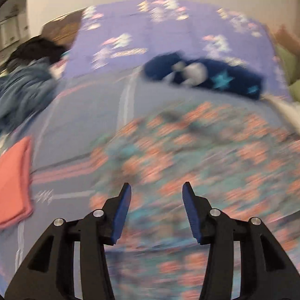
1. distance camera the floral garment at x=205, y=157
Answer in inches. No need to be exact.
Roughly 7 inches
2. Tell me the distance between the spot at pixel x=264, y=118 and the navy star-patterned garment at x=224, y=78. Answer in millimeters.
Roughly 148 millimeters
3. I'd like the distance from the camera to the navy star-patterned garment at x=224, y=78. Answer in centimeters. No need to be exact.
Roughly 31 centimeters
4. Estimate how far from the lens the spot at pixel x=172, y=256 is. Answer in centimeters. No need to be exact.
Roughly 11 centimeters
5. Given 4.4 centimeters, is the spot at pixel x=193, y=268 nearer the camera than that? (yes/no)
No
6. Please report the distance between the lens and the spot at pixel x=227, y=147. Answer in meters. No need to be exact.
Roughly 0.19 meters
